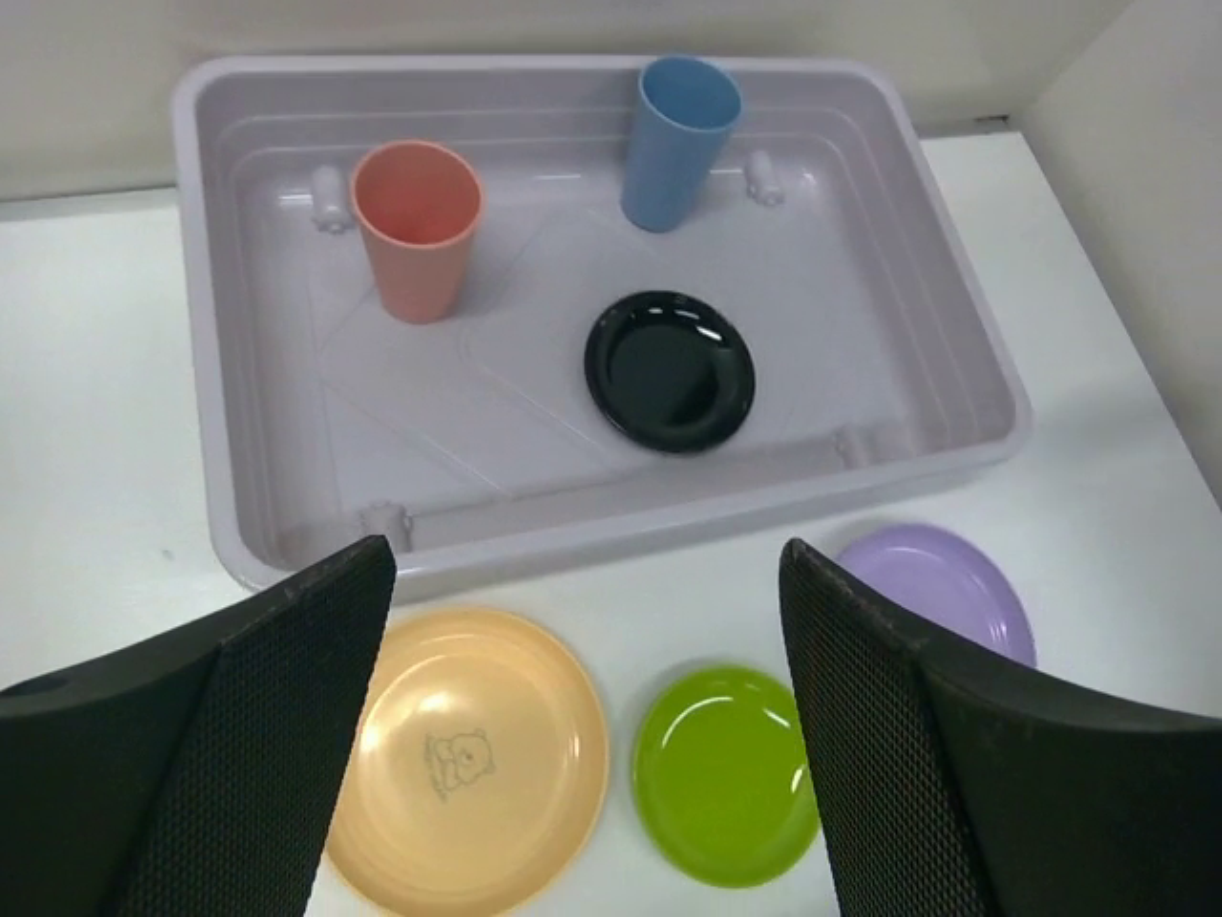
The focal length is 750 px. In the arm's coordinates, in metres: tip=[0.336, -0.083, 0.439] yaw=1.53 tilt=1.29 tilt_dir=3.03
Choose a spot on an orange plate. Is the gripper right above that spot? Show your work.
Orange plate: pixel (468, 755)
Going straight down, the gripper lands at: (466, 716)
Error right in the picture ~ 0.003 m
Error up in the picture ~ -0.026 m
Picture right, in the arm's axes = (cos(yaw), sin(yaw)) = (cos(1.53), sin(1.53)) = (0.041, 0.999)
Picture up, in the arm's axes = (-sin(yaw), cos(yaw)) = (-0.999, 0.041)
Move = error right * picture right + error up * picture up = 0.003 * (0.041, 0.999) + (-0.026) * (-0.999, 0.041) = (0.026, 0.002) m
Target = tip + move = (0.336, -0.083) + (0.026, 0.002) = (0.362, -0.081) m
Distance to move = sqrt(0.026**2 + 0.002**2) = 0.026 m
Lined up (within 0.02 m)? 0.026 >= 0.02, so no
